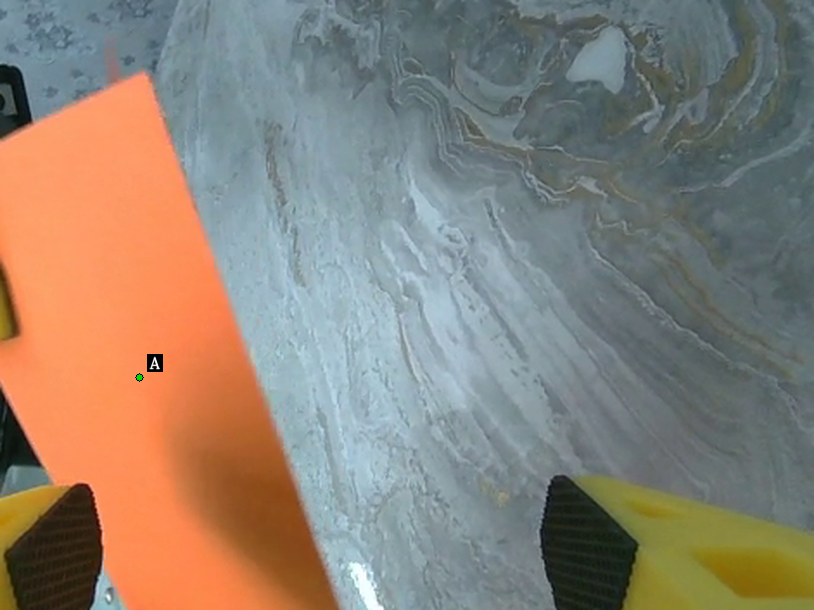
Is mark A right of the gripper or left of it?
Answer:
left
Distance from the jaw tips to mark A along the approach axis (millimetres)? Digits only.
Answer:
20
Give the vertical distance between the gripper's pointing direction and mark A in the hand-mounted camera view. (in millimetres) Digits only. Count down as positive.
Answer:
-9
